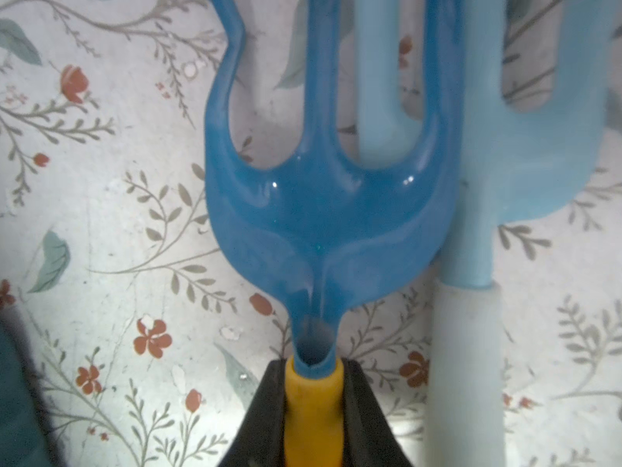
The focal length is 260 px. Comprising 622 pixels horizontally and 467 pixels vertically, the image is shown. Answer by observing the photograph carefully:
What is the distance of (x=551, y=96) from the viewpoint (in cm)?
7.7

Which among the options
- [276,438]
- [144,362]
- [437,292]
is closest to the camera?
[276,438]

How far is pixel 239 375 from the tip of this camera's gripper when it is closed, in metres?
0.031

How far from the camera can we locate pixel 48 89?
0.098 meters

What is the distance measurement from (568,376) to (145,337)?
0.158 metres

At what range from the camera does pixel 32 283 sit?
11.0cm

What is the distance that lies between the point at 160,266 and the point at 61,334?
5.5cm

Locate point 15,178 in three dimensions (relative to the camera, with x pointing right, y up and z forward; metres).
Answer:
(-0.118, 0.020, 0.104)

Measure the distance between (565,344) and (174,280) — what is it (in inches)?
5.60

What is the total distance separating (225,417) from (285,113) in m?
0.114

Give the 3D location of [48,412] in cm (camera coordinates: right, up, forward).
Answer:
(-11.6, -7.4, 11.8)

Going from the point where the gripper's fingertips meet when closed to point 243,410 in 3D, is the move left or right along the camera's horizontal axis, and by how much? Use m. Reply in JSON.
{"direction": "left", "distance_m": 0.029}

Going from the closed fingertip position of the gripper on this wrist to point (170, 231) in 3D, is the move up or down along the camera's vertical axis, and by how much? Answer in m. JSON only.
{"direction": "up", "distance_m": 0.050}

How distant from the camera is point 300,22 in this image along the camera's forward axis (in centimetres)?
8.5

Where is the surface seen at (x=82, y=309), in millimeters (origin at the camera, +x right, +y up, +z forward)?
(-94, -29, 109)

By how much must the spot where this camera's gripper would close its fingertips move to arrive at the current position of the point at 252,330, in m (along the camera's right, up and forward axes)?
(-0.024, 0.014, 0.006)

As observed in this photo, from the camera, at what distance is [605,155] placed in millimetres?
80

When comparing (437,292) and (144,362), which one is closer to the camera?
(437,292)

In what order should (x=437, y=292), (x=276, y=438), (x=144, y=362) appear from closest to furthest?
(x=276, y=438) < (x=437, y=292) < (x=144, y=362)

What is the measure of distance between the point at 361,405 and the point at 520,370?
0.064 m

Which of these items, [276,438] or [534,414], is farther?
[534,414]

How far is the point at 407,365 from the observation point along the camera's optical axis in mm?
97

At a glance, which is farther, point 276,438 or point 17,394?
point 17,394

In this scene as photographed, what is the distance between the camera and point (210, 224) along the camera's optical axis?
98mm

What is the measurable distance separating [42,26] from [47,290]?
9.5 centimetres

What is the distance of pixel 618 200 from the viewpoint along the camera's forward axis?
0.082 metres

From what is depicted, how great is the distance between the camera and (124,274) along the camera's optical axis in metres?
0.105
